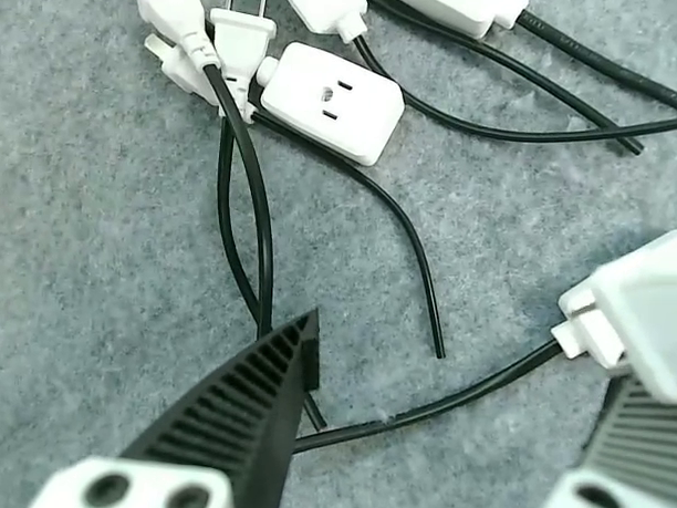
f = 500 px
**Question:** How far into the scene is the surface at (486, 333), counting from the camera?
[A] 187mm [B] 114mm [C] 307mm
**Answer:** A

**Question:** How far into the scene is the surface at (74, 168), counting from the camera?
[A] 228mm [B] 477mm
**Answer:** A

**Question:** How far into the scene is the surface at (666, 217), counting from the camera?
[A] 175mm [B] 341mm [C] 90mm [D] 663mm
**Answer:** A

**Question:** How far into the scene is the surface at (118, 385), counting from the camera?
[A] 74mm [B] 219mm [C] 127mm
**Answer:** B

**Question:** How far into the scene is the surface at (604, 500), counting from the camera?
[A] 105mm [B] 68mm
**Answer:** B

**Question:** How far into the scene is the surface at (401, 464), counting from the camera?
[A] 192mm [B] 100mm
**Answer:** A

